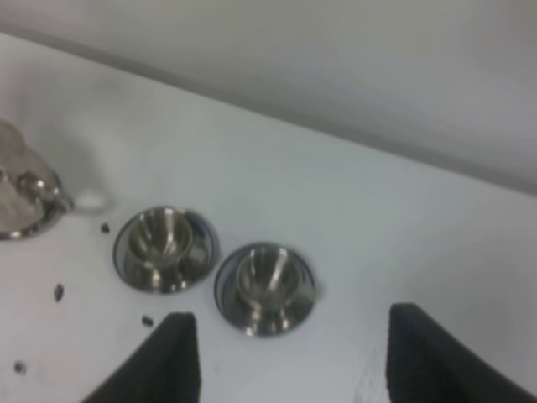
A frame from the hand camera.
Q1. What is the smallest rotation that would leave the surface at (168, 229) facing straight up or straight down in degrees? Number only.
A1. 33

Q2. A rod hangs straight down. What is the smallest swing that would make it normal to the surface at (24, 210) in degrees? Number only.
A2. 82

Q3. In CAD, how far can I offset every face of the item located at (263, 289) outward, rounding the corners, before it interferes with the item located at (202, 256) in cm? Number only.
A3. 1.0

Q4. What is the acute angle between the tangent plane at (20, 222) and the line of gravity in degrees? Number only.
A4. 18

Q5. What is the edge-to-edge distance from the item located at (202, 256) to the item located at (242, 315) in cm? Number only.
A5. 1.0

